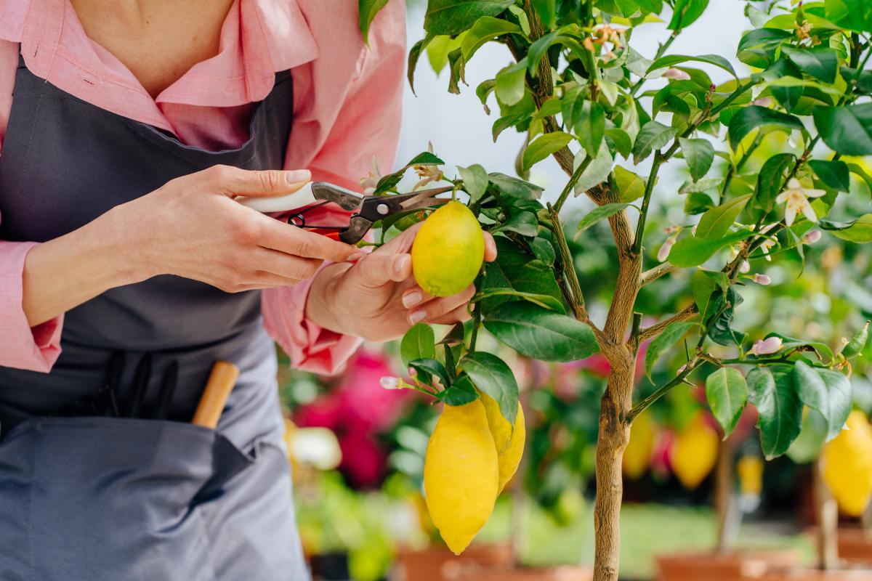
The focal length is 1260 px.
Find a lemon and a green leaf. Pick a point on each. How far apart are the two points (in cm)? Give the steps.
Lemon: pixel (461, 473), depth ≈ 90.8 cm
Green leaf: pixel (541, 332), depth ≈ 89.8 cm
Gap in the image plane ≈ 11.6 cm
Depth gap = 90.8 - 89.8 = 1.0 cm
Total distance = √(gap in the image plane² + depth gap²) = √(11.6² + 1.0²) = 11.6 cm
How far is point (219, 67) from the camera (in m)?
1.10
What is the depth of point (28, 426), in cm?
111.9
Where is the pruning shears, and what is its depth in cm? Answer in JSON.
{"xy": [346, 202], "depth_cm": 100.6}
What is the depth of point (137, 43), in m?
1.10
